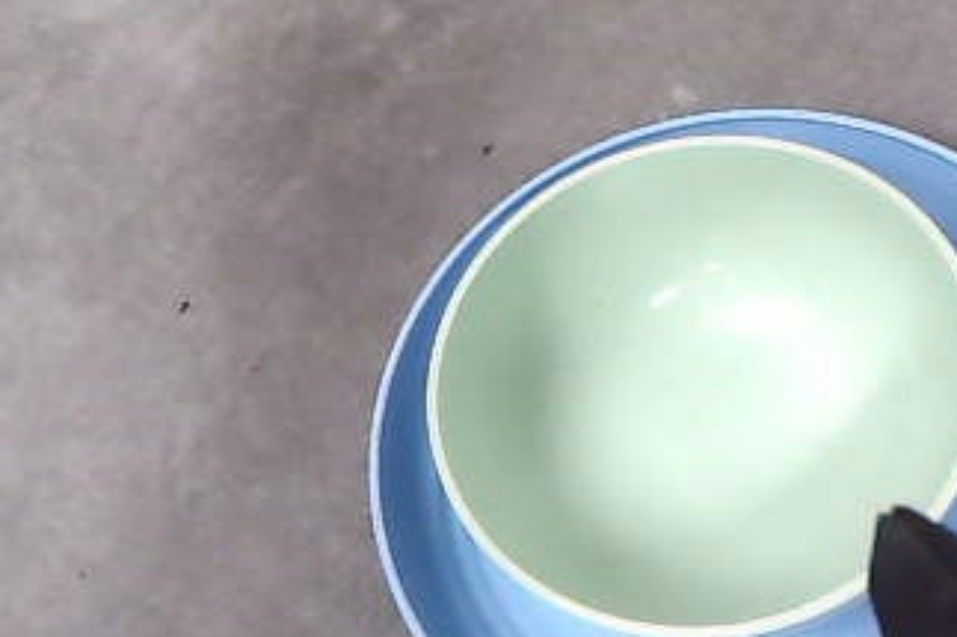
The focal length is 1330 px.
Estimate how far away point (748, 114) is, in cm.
40.5
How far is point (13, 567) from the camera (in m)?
0.443
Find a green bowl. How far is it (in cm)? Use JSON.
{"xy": [715, 354], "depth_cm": 39.0}
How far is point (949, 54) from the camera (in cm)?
41.5
